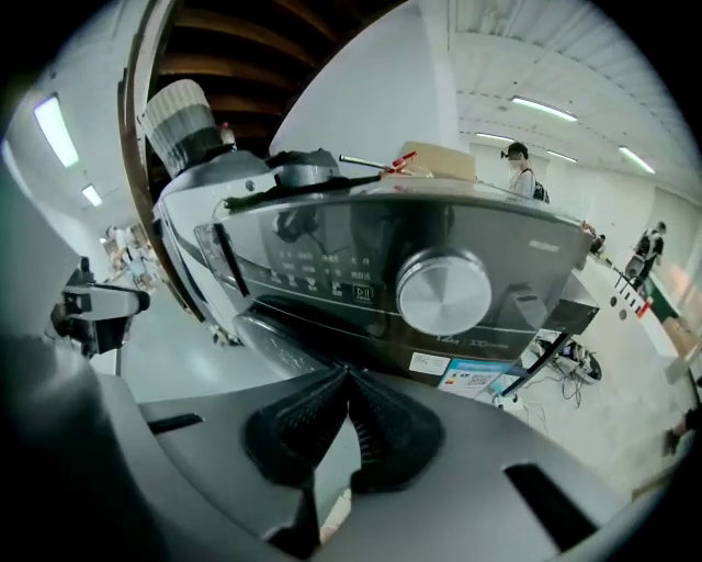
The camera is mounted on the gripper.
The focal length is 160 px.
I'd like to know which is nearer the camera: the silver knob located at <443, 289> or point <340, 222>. the silver knob located at <443, 289>
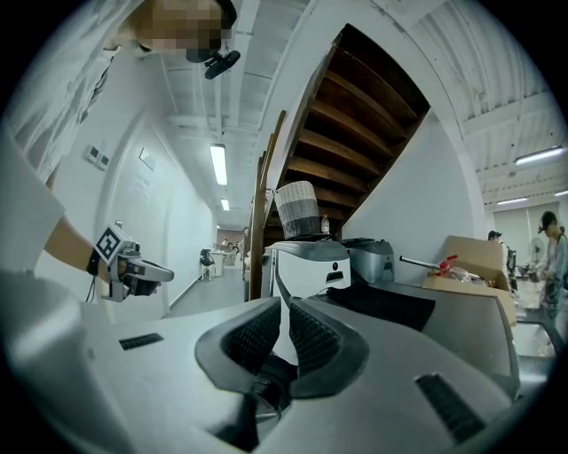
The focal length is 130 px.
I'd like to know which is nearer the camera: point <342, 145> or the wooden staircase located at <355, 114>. the wooden staircase located at <355, 114>
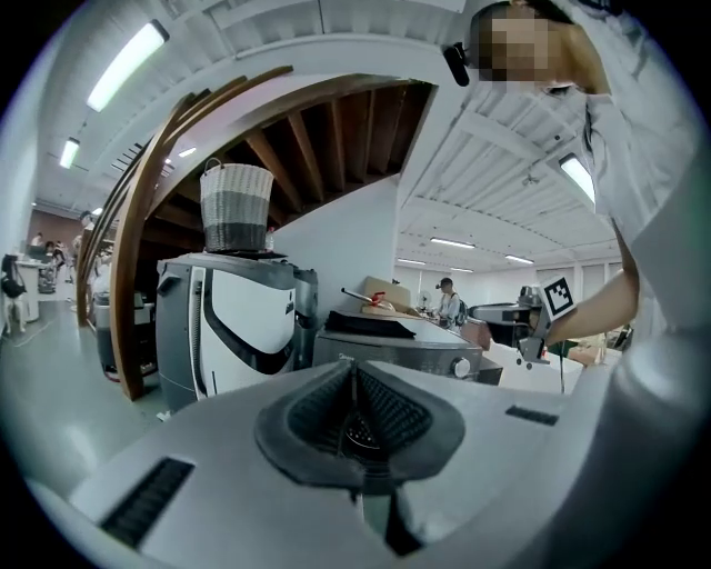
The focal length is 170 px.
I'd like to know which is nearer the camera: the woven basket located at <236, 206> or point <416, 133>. the woven basket located at <236, 206>
